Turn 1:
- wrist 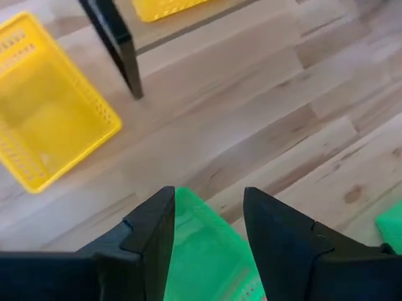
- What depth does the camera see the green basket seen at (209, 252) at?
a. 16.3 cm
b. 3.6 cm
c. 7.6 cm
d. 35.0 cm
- d
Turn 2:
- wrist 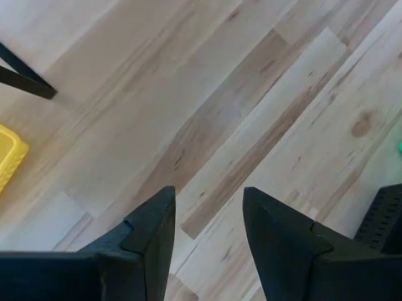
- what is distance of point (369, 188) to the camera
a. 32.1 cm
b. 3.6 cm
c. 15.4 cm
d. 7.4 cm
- a
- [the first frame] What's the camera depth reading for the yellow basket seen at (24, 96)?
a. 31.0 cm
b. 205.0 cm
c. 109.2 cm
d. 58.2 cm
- a
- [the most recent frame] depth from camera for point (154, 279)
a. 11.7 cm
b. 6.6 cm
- b
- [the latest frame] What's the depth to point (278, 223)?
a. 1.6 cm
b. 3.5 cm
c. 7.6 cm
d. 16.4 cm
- c
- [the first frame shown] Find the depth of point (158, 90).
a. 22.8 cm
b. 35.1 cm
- b
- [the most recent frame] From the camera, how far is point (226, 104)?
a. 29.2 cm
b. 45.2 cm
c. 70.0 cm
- a
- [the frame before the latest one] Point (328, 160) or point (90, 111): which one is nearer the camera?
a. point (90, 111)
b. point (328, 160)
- a
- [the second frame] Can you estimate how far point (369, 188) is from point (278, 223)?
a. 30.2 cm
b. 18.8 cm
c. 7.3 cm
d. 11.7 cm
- a
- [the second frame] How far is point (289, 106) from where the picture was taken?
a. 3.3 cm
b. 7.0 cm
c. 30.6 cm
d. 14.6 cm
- c
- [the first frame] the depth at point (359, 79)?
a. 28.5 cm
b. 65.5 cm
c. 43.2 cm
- c
